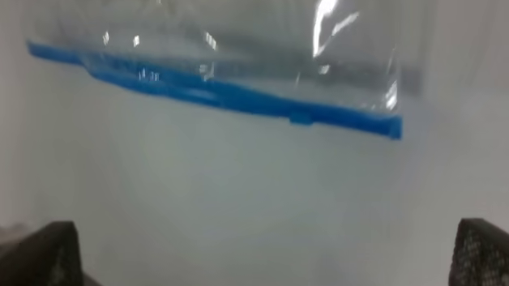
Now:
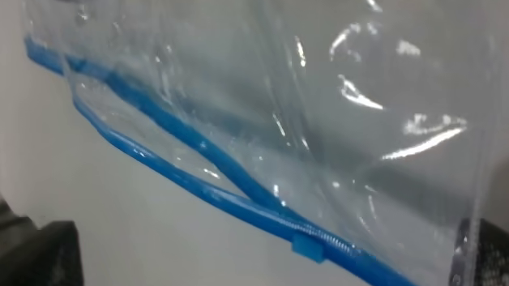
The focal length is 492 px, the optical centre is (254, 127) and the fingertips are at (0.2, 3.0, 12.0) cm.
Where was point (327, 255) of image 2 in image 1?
[313, 118]
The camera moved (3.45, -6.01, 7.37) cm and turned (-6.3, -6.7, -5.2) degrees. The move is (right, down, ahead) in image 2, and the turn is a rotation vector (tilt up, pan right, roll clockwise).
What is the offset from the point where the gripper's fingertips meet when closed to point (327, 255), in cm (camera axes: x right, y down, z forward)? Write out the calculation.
Same point in image 1: (313, 118)
Lens distortion: small
Without the rotation = (313, 118) rotated by (6.3, 6.7, 5.2) degrees = (376, 71)
Parallax in y = 71 - 255 = -184 px
Pixels from centre = 71 - 127 = -56 px
Depth = (focal length * move down - pixels from centre * move ahead) / parallax = (492 * (-6.01) - (-56) * 7.37) / (-184) = (-2956.92 - (-412.72)) / (-184) = -2544.2 / (-184) = 13.8 cm
Right of the camera = (x - centre x) * depth / focal length = (327 - 254) * 13.8 / 492 = 2.0 cm
Down from the camera = (y - centre y) * depth / focal length = (255 - 127) * 13.8 / 492 = 3.6 cm
From the fingertips = (right, down, depth) - fingertips = (2.0, 3.6, 13.8) - (0.2, 3.0, 12.0) = (1.8, 0.6, 1.8) cm
Is that point where the fingertips would close? maybe
